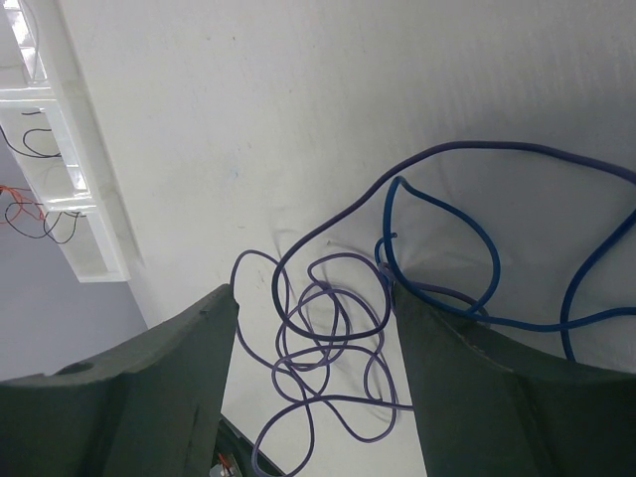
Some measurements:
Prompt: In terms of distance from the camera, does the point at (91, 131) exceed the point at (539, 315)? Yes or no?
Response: Yes.

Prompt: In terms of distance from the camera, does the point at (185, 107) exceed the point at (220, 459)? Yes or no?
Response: No.

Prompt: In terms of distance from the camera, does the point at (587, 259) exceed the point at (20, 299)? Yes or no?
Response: No.

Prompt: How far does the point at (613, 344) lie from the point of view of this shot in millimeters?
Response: About 96 mm.

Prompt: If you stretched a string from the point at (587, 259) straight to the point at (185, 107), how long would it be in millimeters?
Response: About 226 mm.

